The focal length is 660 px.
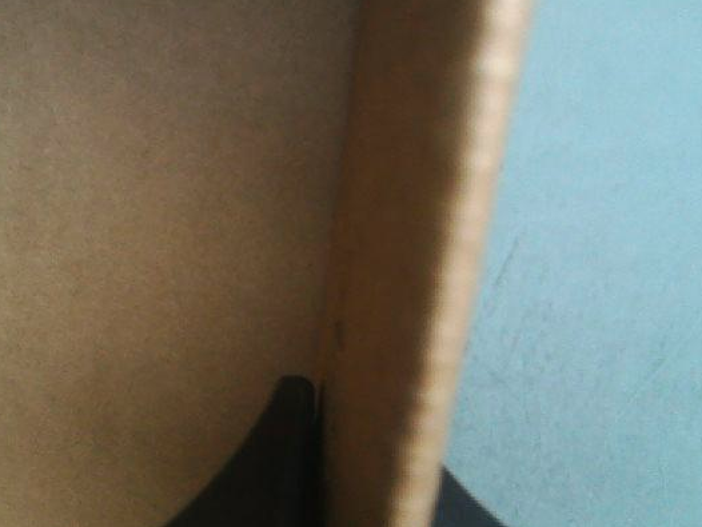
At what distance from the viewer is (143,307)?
0.17m

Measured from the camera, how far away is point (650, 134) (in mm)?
323

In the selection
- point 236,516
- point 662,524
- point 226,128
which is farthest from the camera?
point 662,524

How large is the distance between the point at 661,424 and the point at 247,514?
274mm

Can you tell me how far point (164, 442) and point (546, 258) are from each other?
0.661ft

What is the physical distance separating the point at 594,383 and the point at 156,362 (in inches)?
8.21

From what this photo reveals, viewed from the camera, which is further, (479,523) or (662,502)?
(662,502)

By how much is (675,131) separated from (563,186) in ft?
0.20

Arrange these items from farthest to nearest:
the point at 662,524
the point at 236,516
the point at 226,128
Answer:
the point at 662,524, the point at 226,128, the point at 236,516

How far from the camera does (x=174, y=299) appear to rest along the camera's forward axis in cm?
17.2

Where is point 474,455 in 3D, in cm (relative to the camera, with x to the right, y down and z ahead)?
(5.5, 8.5, 29.7)

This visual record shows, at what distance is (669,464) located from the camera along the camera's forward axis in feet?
0.98

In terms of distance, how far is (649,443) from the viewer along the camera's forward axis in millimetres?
301

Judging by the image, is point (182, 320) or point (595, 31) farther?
point (595, 31)

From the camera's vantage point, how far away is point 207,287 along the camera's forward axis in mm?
173

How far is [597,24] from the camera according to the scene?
13.05 inches

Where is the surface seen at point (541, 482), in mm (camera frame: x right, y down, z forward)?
(83, 96, 297)

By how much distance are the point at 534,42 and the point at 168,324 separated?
242mm

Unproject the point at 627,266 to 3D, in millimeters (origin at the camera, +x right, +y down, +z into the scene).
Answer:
(128, 1, 312)

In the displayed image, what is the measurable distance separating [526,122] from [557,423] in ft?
0.46

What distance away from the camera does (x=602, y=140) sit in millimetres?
321

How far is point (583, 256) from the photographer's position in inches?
12.31

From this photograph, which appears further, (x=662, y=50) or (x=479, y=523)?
(x=662, y=50)
